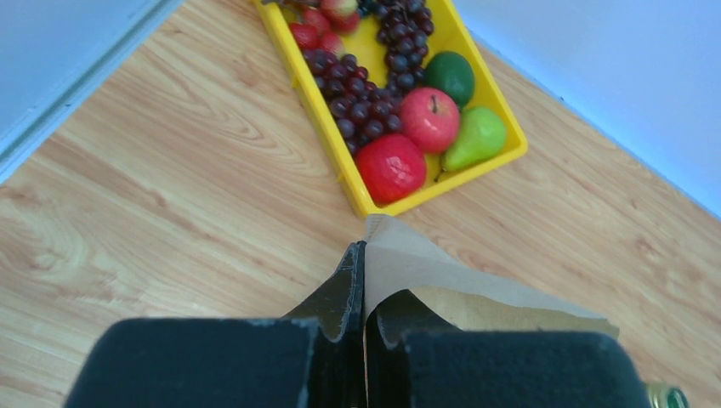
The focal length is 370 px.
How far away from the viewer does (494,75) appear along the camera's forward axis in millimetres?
568

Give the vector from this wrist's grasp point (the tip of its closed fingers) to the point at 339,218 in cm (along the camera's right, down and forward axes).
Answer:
(-3.0, -0.5, 26.7)

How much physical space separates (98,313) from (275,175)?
0.203 metres

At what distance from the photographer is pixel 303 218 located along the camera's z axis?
40.2 cm

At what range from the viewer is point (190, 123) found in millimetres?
386

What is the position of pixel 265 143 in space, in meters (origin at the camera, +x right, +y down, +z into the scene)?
(-0.113, -0.071, 0.410)

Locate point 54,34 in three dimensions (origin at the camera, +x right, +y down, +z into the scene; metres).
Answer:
(-0.292, -0.162, 0.340)

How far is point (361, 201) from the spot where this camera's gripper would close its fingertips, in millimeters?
217

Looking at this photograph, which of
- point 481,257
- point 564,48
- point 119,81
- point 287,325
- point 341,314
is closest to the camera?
point 287,325

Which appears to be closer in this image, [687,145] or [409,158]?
[409,158]

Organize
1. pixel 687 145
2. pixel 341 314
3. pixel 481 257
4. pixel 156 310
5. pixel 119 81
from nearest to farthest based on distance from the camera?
pixel 341 314
pixel 156 310
pixel 119 81
pixel 481 257
pixel 687 145

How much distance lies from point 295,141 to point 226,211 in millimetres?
111

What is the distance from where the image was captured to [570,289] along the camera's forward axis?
0.508 meters

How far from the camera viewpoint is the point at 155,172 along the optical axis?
36.1cm

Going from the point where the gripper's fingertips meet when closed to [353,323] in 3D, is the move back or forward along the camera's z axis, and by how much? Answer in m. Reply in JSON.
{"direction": "back", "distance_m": 0.075}

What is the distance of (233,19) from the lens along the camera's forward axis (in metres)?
0.436

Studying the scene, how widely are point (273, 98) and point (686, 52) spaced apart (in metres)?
0.550

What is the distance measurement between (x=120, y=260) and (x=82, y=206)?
61 millimetres

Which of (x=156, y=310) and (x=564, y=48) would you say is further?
(x=564, y=48)

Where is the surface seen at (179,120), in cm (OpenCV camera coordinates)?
(-19.7, -9.1, 38.3)

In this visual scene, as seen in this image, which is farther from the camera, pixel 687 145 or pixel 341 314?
pixel 687 145

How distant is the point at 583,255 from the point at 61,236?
62.6cm

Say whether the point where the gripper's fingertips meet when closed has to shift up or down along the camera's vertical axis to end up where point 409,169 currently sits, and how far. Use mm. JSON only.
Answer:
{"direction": "up", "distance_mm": 57}

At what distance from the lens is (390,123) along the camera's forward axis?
15.34 inches

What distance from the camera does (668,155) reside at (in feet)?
2.081

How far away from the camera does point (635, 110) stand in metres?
0.591

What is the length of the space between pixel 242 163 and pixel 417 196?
0.625 ft
